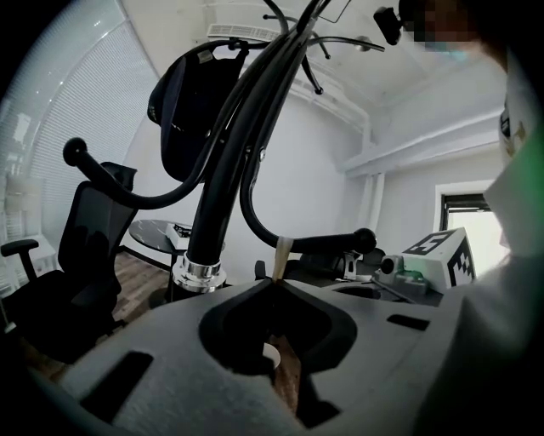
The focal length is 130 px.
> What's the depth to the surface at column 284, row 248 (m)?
Depth: 0.109 meters.
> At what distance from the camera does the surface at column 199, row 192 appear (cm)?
Roughly 141.8 centimeters from the viewpoint.
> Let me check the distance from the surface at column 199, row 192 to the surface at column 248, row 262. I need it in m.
Somewhere around 1.053 meters.
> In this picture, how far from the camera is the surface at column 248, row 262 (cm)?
Around 151.9 centimeters.
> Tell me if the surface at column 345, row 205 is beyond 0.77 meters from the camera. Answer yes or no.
Yes
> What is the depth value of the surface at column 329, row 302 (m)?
The surface at column 329, row 302 sits about 0.064 meters away.
